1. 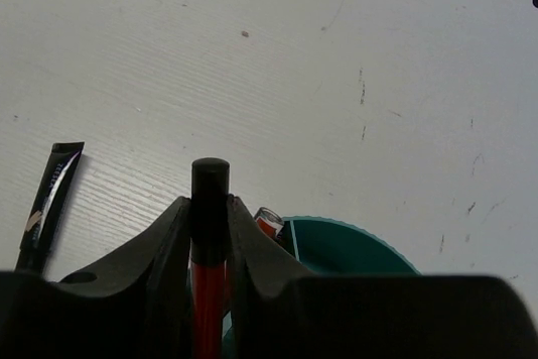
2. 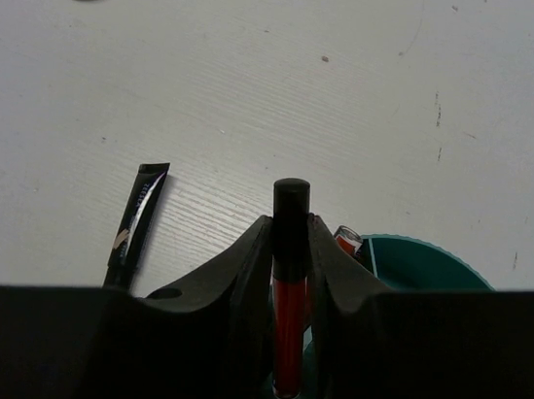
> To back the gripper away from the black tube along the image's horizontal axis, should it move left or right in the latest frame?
right
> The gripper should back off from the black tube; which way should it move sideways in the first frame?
right
